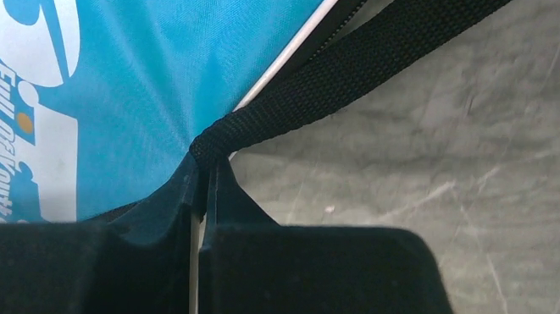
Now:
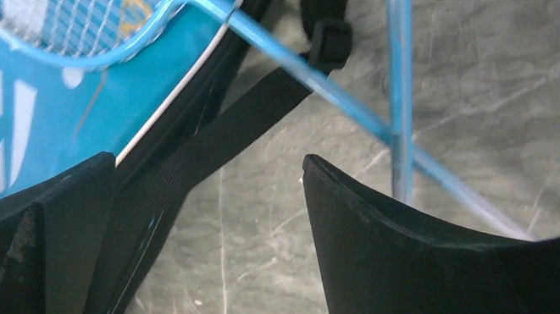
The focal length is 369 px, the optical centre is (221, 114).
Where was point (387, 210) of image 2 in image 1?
on the gripper
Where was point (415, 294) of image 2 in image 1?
on the gripper
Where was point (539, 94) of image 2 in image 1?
out of view
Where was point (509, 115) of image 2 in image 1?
out of view
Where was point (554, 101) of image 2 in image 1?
out of view
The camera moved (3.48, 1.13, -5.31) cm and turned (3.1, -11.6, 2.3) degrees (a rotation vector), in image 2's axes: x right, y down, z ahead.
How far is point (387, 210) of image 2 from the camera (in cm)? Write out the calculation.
Match in image 1: it moves with the camera, so can't triangulate
Depth by eye ≈ 8.6 cm
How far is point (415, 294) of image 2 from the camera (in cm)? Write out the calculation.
Match in image 1: it moves with the camera, so can't triangulate
Depth by eye ≈ 6.2 cm
